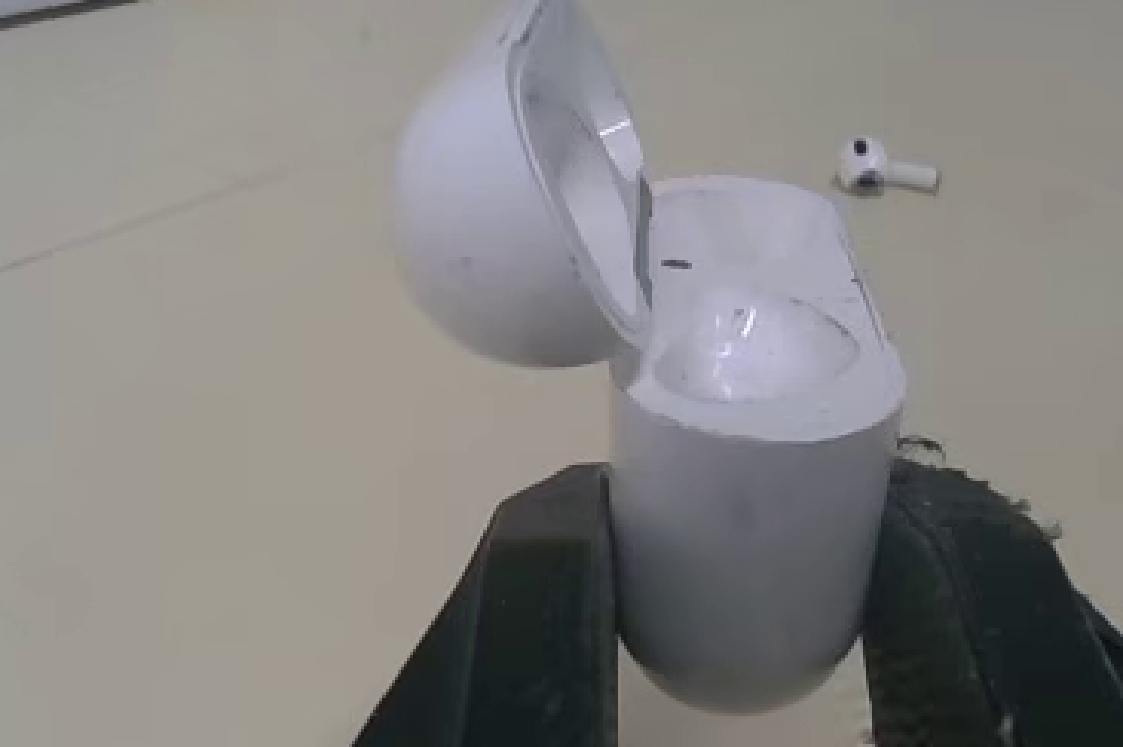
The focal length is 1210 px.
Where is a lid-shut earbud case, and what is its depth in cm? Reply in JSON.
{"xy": [717, 295], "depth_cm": 8.7}
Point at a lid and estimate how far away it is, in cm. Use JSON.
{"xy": [521, 176], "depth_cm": 7.5}
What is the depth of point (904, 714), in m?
0.080
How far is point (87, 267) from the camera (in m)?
0.295
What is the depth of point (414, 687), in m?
0.071
